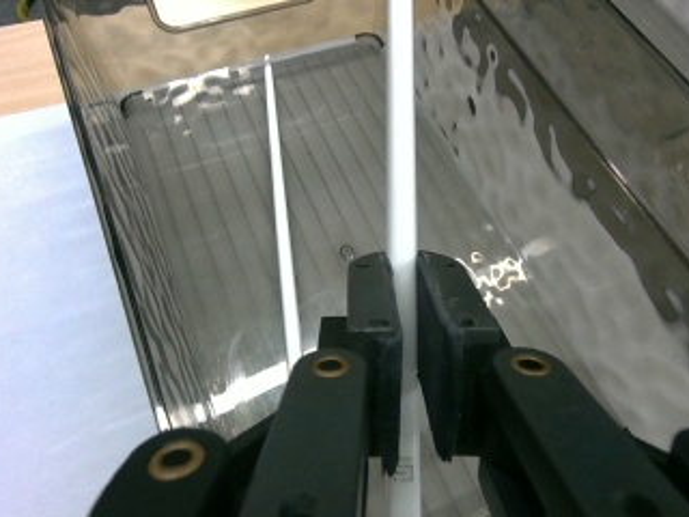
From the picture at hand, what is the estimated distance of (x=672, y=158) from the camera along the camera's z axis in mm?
181

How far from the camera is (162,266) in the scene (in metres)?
0.193

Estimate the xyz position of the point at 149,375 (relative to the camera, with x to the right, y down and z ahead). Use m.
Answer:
(-0.047, 0.028, 0.114)

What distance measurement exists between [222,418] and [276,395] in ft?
0.071

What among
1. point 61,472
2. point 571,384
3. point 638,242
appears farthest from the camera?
point 61,472

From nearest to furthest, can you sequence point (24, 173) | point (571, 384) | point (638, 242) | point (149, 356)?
point (571, 384), point (149, 356), point (638, 242), point (24, 173)

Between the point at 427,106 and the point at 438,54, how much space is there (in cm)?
3.1

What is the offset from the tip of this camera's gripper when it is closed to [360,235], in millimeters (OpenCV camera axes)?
(-7, -18, 104)

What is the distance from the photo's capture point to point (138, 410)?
0.181 meters

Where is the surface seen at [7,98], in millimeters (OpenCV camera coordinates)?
(-188, -90, 268)

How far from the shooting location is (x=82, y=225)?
21.5cm

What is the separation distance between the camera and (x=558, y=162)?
17.0 centimetres

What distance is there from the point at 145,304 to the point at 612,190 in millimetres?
151

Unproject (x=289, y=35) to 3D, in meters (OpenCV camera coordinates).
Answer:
(-0.030, -0.123, 0.259)

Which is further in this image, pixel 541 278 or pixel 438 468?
pixel 541 278

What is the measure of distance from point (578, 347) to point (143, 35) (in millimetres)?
247

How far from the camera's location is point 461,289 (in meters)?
0.086

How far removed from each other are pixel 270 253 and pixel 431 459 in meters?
0.109

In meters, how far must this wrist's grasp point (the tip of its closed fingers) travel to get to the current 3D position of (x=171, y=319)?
0.094

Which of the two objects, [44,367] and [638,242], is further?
[44,367]

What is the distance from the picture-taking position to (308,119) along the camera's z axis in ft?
0.806

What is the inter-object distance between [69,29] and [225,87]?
0.076 meters

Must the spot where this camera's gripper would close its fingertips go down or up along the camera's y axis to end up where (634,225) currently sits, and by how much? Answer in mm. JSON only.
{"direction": "up", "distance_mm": 19}

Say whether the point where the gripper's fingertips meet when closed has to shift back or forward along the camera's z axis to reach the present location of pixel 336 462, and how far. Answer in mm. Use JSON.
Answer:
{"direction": "back", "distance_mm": 60}

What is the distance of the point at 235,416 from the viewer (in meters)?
0.179

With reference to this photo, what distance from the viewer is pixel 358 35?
0.271 meters

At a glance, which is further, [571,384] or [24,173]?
[24,173]
